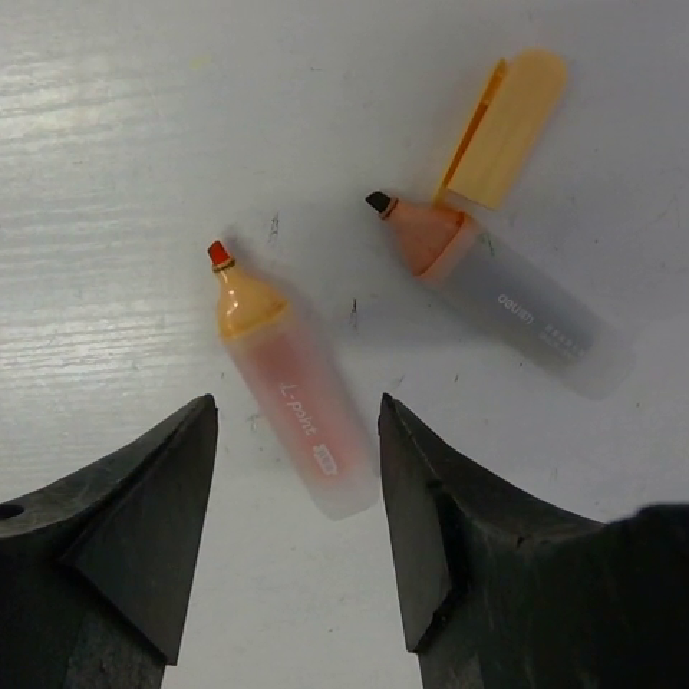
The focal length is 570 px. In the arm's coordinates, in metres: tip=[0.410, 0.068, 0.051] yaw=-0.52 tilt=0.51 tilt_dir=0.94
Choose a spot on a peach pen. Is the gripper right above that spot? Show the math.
Peach pen: at (299, 394)
Where the gripper would land: (294, 360)
Offset right in the picture ≈ 0.002 m
Offset up in the picture ≈ -0.013 m
Picture right, in the arm's axes = (cos(yaw), sin(yaw)) = (cos(-0.52), sin(-0.52)) = (0.868, -0.497)
Picture up, in the arm's axes = (-sin(yaw), cos(yaw)) = (0.497, 0.868)
Move = offset right × picture right + offset up × picture up = 0.002 × (0.868, -0.497) + (-0.013) × (0.497, 0.868) = (-0.005, -0.012) m
Goal = tip + move = (0.410, 0.068) + (-0.005, -0.012) = (0.405, 0.056) m
Distance to move = √((-0.005)² + (-0.012)²) = 0.013 m
Lined up (within 0.02 m)? 0.013 < 0.02, so yes
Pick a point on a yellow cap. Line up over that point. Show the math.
Yellow cap: at (523, 92)
Where the gripper would land: (294, 360)
Offset right in the picture ≈ 0.060 m
Offset up in the picture ≈ 0.078 m
Picture right, in the arm's axes = (cos(yaw), sin(yaw)) = (cos(-0.52), sin(-0.52)) = (0.868, -0.497)
Picture up, in the arm's axes = (-sin(yaw), cos(yaw)) = (0.497, 0.868)
Move = offset right × picture right + offset up × picture up = 0.060 × (0.868, -0.497) + 0.078 × (0.497, 0.868) = (0.091, 0.038) m
Goal = tip + move = (0.410, 0.068) + (0.091, 0.038) = (0.501, 0.106) m
Distance to move = √(0.091² + 0.038²) = 0.099 m
Already lined up (within 0.02 m)? 0.099 ≥ 0.02, so no
